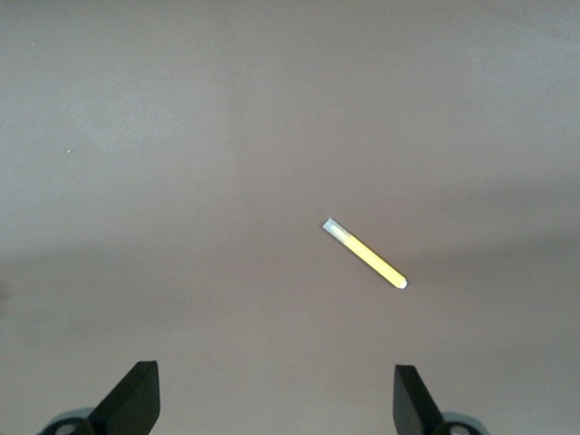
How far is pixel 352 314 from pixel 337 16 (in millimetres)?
370

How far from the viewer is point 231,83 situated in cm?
49.1

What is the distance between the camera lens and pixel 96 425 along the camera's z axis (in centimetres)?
11.4

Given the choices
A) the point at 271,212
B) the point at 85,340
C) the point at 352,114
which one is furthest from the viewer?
the point at 85,340

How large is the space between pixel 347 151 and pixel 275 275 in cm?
18.5

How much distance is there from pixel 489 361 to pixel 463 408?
7.9 cm

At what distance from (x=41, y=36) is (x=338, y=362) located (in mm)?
561

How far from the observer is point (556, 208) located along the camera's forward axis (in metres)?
0.48

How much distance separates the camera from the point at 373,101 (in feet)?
1.57

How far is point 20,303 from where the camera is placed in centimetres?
57.8

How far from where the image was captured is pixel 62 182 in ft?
1.76

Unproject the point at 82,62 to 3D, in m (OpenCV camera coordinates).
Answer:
(-0.253, -0.189, 0.503)

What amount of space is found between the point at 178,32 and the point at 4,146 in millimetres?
273

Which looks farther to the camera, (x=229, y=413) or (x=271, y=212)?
(x=229, y=413)

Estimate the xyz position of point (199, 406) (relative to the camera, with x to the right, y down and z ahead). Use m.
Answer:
(-0.131, 0.275, 0.583)

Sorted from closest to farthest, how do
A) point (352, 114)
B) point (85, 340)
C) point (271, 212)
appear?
point (352, 114)
point (271, 212)
point (85, 340)

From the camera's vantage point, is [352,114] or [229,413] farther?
[229,413]

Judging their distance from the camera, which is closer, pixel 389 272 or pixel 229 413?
pixel 389 272

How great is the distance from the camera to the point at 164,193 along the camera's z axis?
52.6 cm

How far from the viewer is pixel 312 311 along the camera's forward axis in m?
0.54

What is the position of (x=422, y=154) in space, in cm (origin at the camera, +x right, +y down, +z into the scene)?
(16.1, -7.7, 48.5)

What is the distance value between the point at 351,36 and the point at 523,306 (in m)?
0.40

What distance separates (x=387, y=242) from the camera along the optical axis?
20.08 inches
